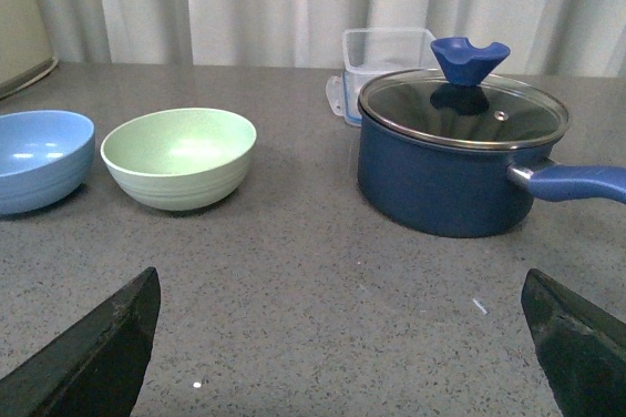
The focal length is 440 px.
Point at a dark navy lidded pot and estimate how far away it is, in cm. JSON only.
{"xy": [458, 150], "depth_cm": 30.9}
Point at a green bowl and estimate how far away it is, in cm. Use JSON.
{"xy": [180, 158], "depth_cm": 44.8}
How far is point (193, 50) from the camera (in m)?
0.773
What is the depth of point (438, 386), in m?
0.245
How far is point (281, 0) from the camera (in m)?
0.732
